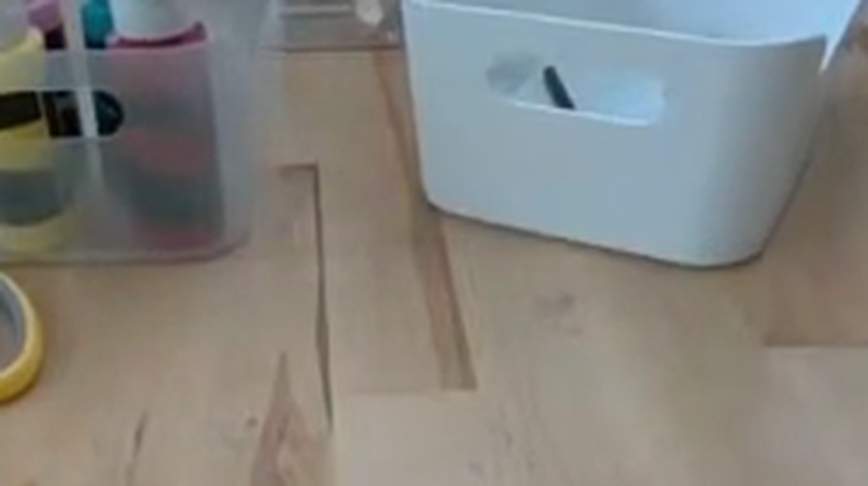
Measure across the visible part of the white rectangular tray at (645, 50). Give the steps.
Physical span: about 13.4 cm
Opposite edges: (402, 38), (834, 77)
Apparent span = sqrt((834 - 402)^2 + (77 - 38)^2) = 434 px
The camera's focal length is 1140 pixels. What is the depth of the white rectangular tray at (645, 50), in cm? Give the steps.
Distance from the camera = focal length * physical span / apparent span = 1140 * 13.4 / 434 = 35.2 cm
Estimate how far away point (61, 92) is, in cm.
37.0
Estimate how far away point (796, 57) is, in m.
0.327
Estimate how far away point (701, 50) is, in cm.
32.7
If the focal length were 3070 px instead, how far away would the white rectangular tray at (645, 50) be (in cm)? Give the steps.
Distance from the camera = focal length * physical span / apparent span = 3070 * 13.4 / 434 = 94.8 cm
